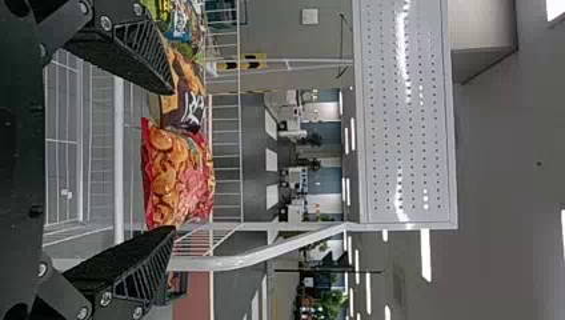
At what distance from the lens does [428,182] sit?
1.837 ft

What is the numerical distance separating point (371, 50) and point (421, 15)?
124 millimetres

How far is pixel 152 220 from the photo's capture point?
36.0 centimetres

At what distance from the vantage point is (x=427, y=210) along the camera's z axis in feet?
1.83

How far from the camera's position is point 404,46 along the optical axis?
0.58 meters

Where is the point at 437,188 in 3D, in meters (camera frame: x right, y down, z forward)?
(0.293, 0.058, 0.558)

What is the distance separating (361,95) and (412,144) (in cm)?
13.9

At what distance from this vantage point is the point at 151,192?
0.36 m

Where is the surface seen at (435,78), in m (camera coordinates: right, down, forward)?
(0.295, -0.161, 0.572)

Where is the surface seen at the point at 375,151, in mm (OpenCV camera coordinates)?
(172, -15, 566)

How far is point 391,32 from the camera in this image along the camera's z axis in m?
0.58

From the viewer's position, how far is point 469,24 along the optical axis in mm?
2138

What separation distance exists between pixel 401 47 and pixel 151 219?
1.790 feet

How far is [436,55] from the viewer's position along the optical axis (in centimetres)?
57.4

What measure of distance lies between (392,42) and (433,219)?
0.36m

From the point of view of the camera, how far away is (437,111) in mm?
568
